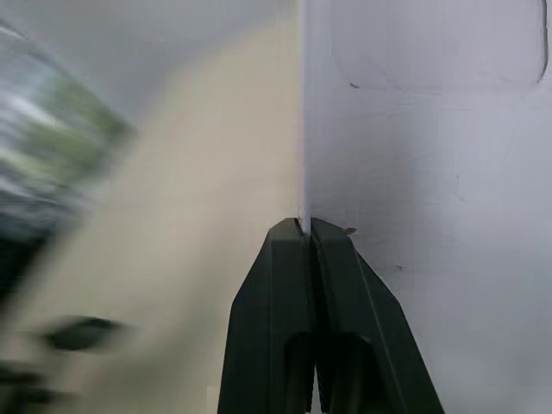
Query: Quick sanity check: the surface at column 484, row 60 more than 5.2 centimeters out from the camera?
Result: yes
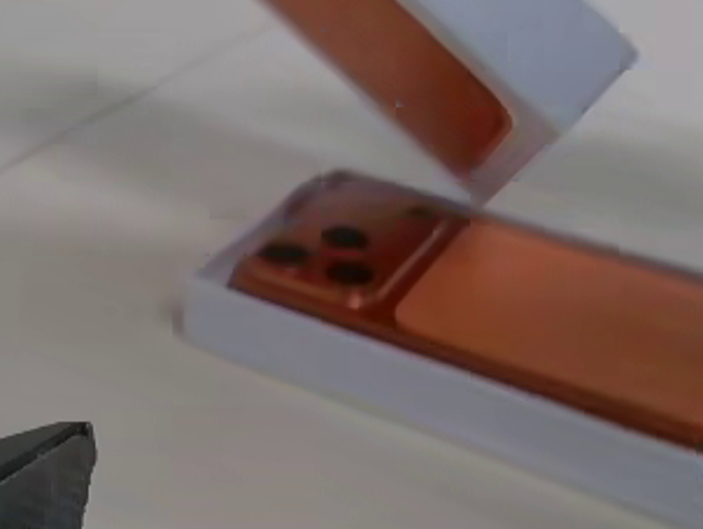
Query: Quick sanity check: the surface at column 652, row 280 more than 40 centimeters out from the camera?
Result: no
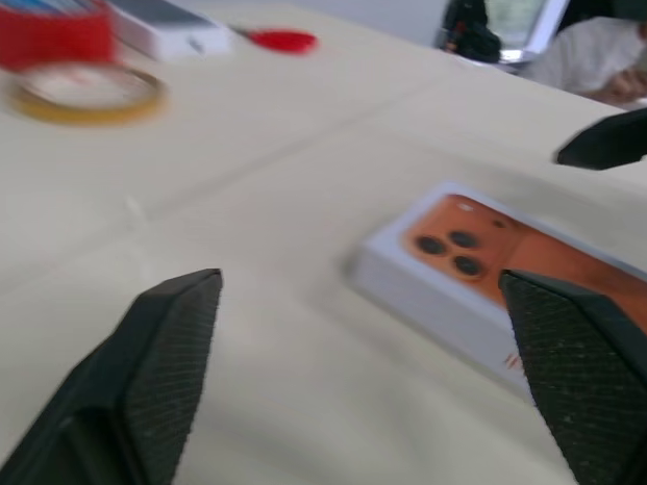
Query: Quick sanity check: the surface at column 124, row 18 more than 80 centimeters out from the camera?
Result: no
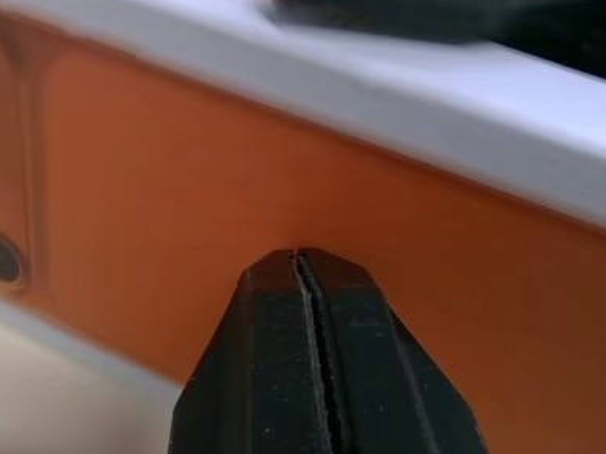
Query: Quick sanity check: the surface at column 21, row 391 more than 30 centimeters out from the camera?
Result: no
